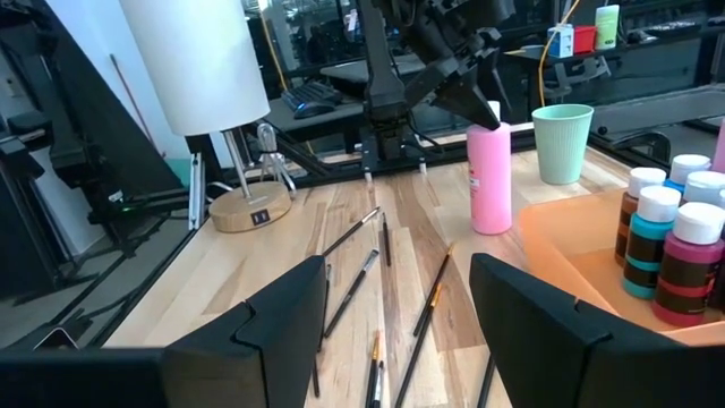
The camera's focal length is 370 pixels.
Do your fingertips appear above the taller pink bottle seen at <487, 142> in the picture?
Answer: No.
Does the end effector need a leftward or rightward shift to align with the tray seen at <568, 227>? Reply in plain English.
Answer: Right, no doubt.
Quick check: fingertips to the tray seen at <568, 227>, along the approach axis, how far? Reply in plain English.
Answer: About 25.9 centimetres.
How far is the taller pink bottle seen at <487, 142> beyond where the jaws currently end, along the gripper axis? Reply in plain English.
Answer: 31.4 centimetres.
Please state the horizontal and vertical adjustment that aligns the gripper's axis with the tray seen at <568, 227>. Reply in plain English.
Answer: The gripper should go 19.9 centimetres to the right and 10.3 centimetres down.
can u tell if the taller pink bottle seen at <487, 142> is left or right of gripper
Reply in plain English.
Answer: Pretty sure it's right.
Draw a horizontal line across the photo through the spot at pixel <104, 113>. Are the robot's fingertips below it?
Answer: Yes.
